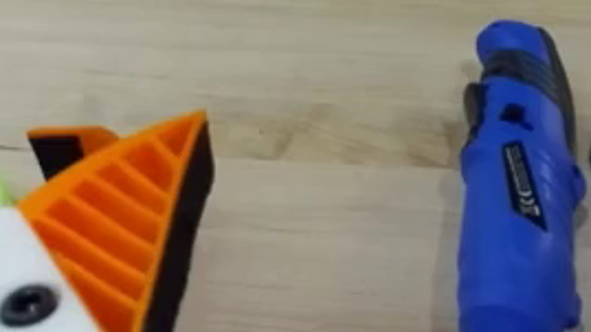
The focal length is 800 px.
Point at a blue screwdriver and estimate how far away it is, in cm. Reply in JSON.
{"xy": [517, 291], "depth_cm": 29.4}
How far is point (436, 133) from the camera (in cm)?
42.6
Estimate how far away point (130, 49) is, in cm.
48.3
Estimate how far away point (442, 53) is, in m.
0.481
